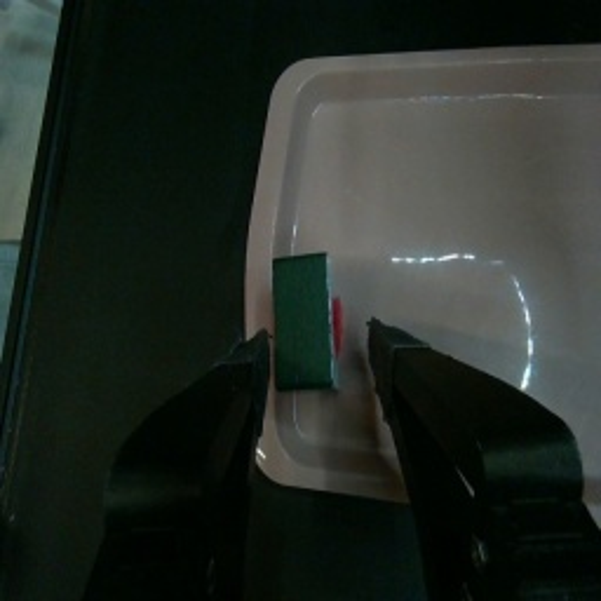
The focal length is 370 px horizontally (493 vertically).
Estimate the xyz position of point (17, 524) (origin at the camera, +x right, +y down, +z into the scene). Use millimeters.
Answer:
(-136, 81, 174)

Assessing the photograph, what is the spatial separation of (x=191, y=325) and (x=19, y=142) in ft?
3.817

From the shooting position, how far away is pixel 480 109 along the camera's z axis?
18.0 cm

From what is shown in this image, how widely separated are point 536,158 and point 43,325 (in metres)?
0.254

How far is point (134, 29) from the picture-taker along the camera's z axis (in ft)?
0.720

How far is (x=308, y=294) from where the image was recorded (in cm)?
13.7

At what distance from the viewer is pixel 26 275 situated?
20.0cm

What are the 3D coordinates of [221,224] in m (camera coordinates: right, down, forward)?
(-0.041, -0.029, 0.189)

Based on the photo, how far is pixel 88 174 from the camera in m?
0.204

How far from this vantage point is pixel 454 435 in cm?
8.1

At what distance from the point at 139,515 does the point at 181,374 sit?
4.35 inches

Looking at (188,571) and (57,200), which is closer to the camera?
(188,571)

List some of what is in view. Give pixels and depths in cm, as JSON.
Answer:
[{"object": "pale pink plate", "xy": [433, 167], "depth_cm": 17.9}]

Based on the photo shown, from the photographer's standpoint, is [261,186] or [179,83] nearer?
[261,186]

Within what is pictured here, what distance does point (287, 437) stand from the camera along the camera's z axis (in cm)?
16.1

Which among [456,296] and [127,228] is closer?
[456,296]

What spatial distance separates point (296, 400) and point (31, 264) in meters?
0.158

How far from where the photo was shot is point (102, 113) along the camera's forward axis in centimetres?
21.1
